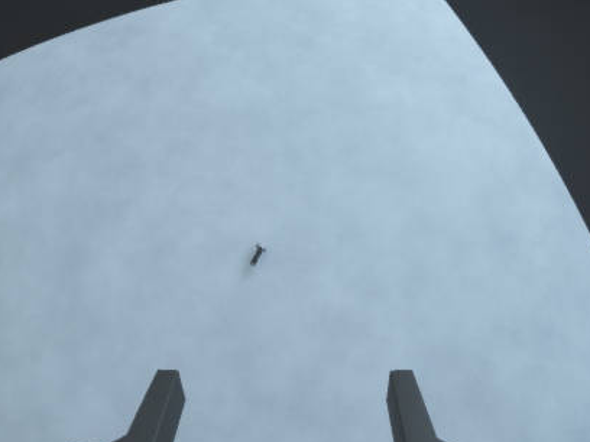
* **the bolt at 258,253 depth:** 42.9 cm
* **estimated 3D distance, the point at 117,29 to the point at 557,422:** 70.8 cm
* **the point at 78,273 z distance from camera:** 41.7 cm
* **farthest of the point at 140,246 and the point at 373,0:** The point at 373,0
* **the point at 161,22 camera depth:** 55.5 cm
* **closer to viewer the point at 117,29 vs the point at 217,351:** The point at 217,351
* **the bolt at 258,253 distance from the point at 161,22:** 35.3 cm
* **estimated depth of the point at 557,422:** 38.5 cm
